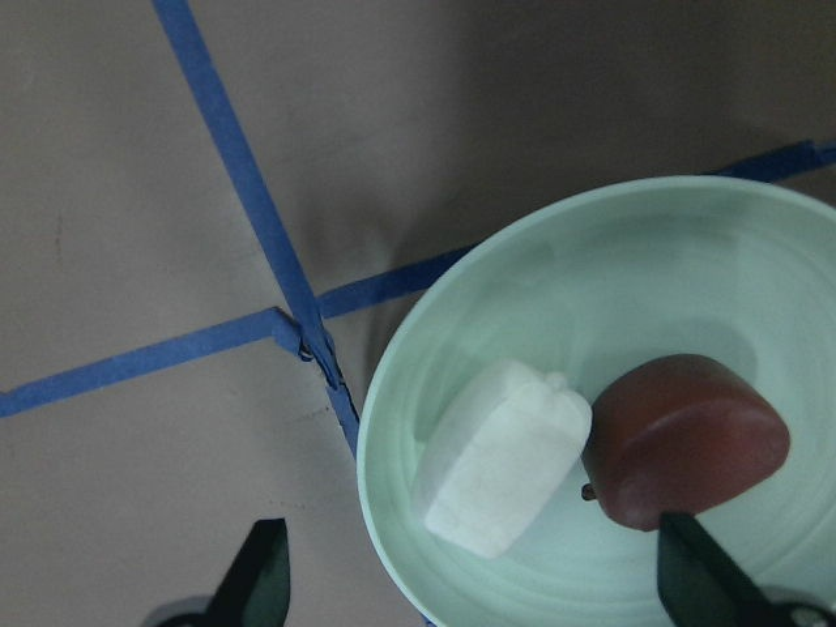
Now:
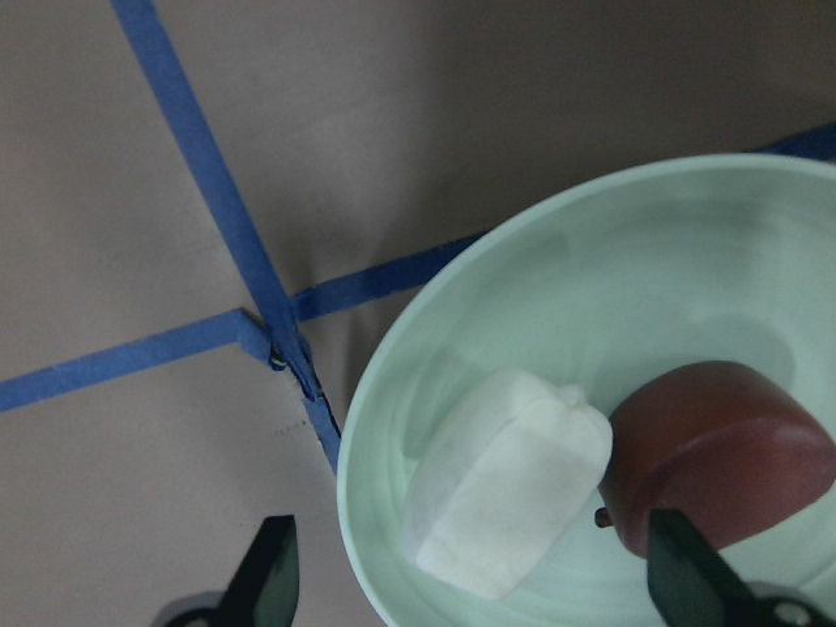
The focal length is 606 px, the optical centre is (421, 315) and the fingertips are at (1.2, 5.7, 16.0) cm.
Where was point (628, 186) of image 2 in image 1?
[608, 200]
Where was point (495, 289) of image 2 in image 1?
[492, 290]
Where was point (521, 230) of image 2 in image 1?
[515, 237]
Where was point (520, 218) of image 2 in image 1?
[514, 227]
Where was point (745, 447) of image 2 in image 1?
[705, 425]
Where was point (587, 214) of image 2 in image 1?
[572, 225]
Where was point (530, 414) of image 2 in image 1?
[520, 395]
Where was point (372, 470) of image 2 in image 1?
[387, 451]
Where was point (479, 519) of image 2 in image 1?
[478, 486]
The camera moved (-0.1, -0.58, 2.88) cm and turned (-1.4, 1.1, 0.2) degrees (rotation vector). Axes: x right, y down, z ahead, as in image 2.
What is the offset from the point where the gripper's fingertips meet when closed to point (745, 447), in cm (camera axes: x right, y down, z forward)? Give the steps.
In image 1: (705, 425)
Lens distortion: small
Corrected for the turn = (705, 425) rotated by (1.4, -1.1, -0.2) degrees = (690, 408)
Shift in x = 690 - 745 = -55 px
Pixels from centre = 690 - 421 = 269 px
Depth = (focal length × move right - pixels from centre × move ahead) / shift = (606 × (-0.1) - 269 × 2.88) / (-55) = (-60.6 - 774.72) / (-55) = -835.32 / (-55) = 15.2 cm
Right of the camera = (x - centre x) × depth / focal length = (745 - 421) × 15.2 / 606 = 8.1 cm
Down from the camera = (y - centre y) × depth / focal length = (447 - 315) × 15.2 / 606 = 3.3 cm
From the fingertips = (right, down, depth) - fingertips = (8.1, 3.3, 15.2) - (1.2, 5.7, 16.0) = (6.9, -2.4, -0.8) cm
Is that point where the fingertips would close? no
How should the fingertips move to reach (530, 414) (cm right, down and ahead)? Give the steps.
In image 1: (520, 395)
Lens distortion: small
Corrected for the turn = (520, 395) rotated by (1.4, -1.1, -0.2) degrees = (508, 379)
Shift in y = 379 - 414 = -35 px
Pixels from centre = 379 - 315 = 64 px
Depth = (focal length × move down - pixels from centre × move ahead) / shift = (606 × (-0.58) - 64 × 2.88) / (-35) = (-351.48 - 184.32) / (-35) = -535.8 / (-35) = 15.3 cm
Right of the camera = (x - centre x) × depth / focal length = (530 - 421) × 15.3 / 606 = 2.8 cm
Down from the camera = (y - centre y) × depth / focal length = (414 - 315) × 15.3 / 606 = 2.5 cm
From the fingertips = (right, down, depth) - fingertips = (2.8, 2.5, 15.3) - (1.2, 5.7, 16.0) = (1.6, -3.2, -0.7) cm
Is that point where the fingertips would close? no
